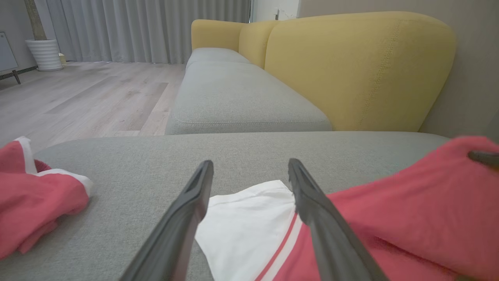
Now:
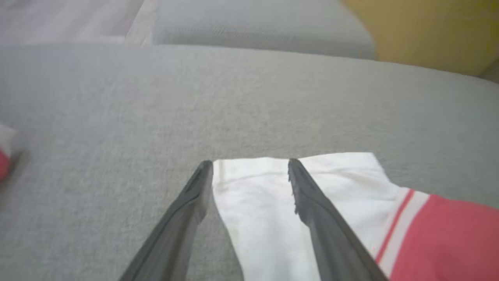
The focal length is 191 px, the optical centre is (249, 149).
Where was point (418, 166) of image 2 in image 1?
[340, 190]
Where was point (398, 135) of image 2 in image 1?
[327, 173]
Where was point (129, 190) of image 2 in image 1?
[158, 211]
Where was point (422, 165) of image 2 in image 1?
[343, 189]
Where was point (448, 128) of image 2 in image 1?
[367, 166]
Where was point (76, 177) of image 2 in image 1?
[126, 207]
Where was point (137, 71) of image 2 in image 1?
[160, 151]
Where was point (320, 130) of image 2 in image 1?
[274, 174]
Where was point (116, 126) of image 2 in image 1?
[149, 180]
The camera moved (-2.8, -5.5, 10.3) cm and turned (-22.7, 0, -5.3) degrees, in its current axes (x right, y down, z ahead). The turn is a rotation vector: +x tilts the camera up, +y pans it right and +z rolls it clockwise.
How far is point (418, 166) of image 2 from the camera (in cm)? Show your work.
Match in image 1: (340, 190)
Lens distortion: too large to triangulate
Depth by eye ≈ 17.1 cm
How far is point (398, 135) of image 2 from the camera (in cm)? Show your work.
Match in image 1: (327, 173)
Lens distortion: small
Corrected for the turn = (327, 173) rotated by (22.7, 0, 5.3) degrees = (330, 103)
Shift in x = 330 - 398 = -68 px
Pixels from centre = 330 - 249 = 81 px
Depth = (focal length * move right - pixels from centre * move ahead) / shift = (191 * (-2.8) - 81 * 10.3) / (-68) = (-534.8 - 834.3) / (-68) = -1369.1 / (-68) = 20.1 cm
